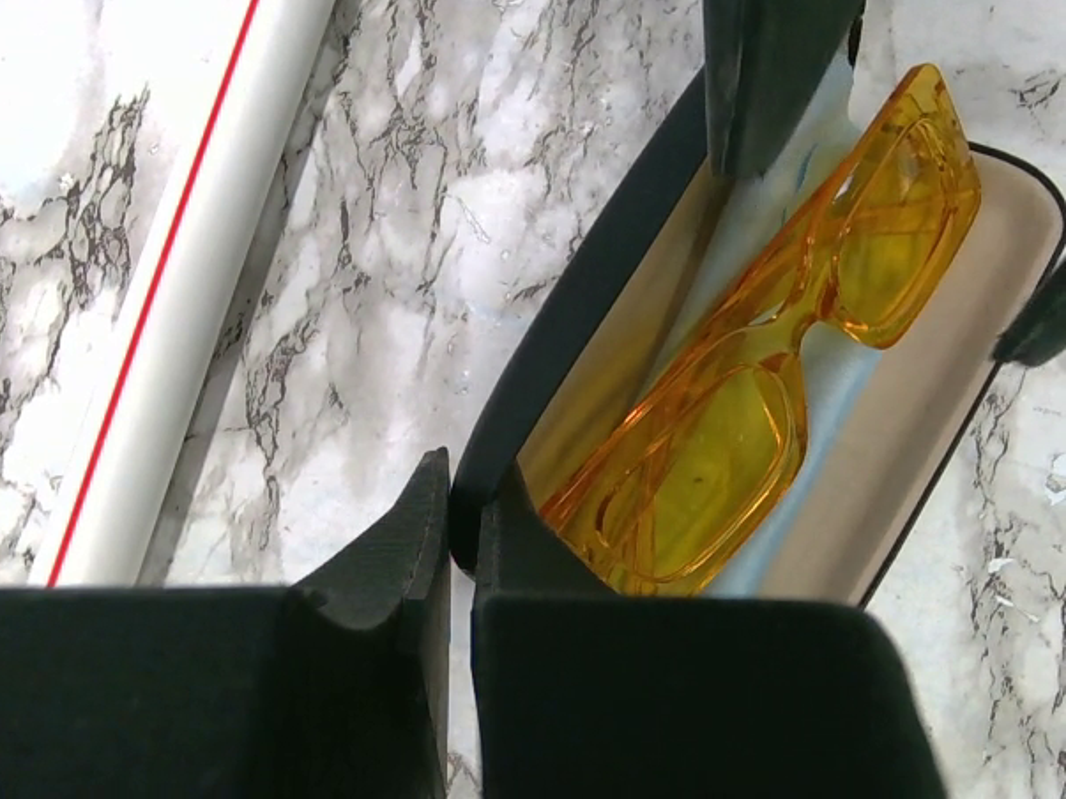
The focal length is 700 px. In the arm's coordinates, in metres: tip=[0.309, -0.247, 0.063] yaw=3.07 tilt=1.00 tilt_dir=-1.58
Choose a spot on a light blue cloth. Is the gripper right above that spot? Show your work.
Light blue cloth: pixel (840, 365)
Going straight down, the gripper lands at: (498, 471)
Error right in the image ~ 0.085 m
Error up in the image ~ 0.025 m
Image right, in the arm's axes = (cos(yaw), sin(yaw)) = (cos(3.07), sin(3.07)) = (-0.997, 0.072)
Image up, in the arm's axes = (-sin(yaw), cos(yaw)) = (-0.072, -0.997)
Move = error right * image right + error up * image up = 0.085 * (-0.997, 0.072) + 0.025 * (-0.072, -0.997) = (-0.087, -0.019) m
New position = tip + move = (0.309, -0.247) + (-0.087, -0.019) = (0.222, -0.266) m
Distance to move = sqrt((-0.087)**2 + (-0.019)**2) = 0.089 m
Lined up (within 0.02 m)? 0.089 >= 0.02, so no
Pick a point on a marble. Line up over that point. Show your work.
Marble: pixel (487, 96)
Going straight down, the gripper lands at: (498, 471)
Error right in the image ~ -0.004 m
Error up in the image ~ 0.110 m
Image right, in the arm's axes = (cos(yaw), sin(yaw)) = (cos(3.07), sin(3.07)) = (-0.997, 0.072)
Image up, in the arm's axes = (-sin(yaw), cos(yaw)) = (-0.072, -0.997)
Move = error right * image right + error up * image up = -0.004 * (-0.997, 0.072) + 0.110 * (-0.072, -0.997) = (-0.004, -0.110) m
New position = tip + move = (0.309, -0.247) + (-0.004, -0.110) = (0.305, -0.357) m
Distance to move = sqrt((-0.004)**2 + (-0.110)**2) = 0.110 m
Lined up before moving (within 0.02 m)? 0.110 >= 0.02, so no
